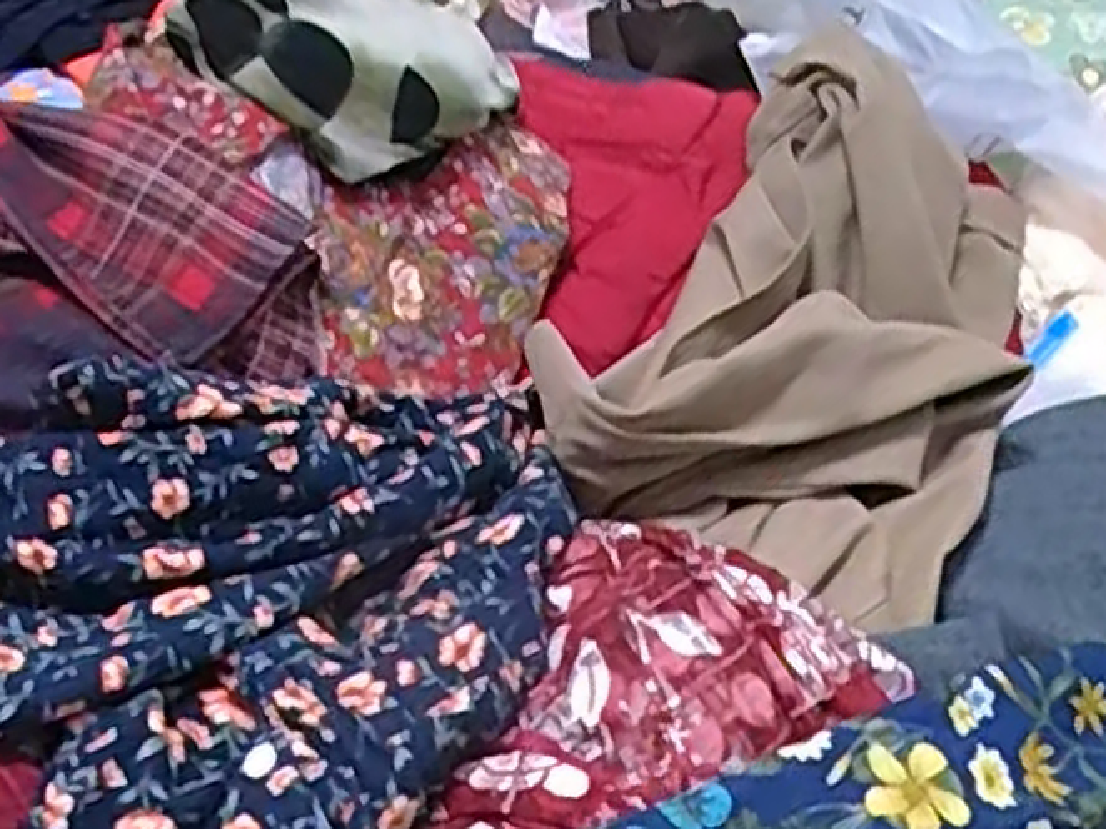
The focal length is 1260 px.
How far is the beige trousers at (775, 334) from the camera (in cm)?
64.0
